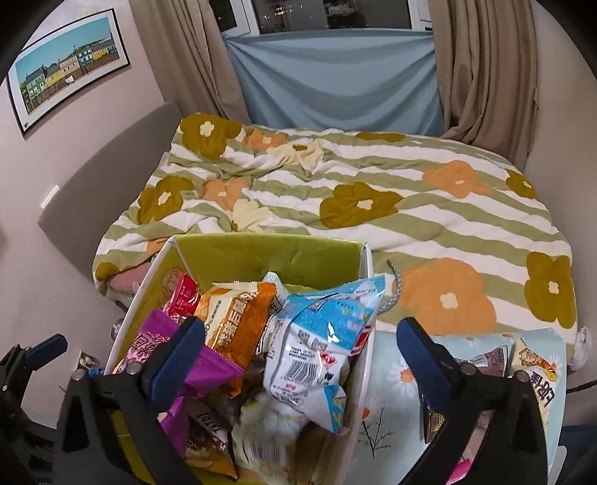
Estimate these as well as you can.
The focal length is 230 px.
The spot at 388,321 sits 44.0 cm from the camera.
The range from the camera to the spot at 108,197 is 77.2 cm.
Looking through the camera, the spot at 340,192 is about 71.3 cm away.
Along the camera's viewing axis, the spot at 313,116 is 119.3 cm out.
How much farther the spot at 311,136 is than the spot at 352,231 from the camera: 39.1 cm.
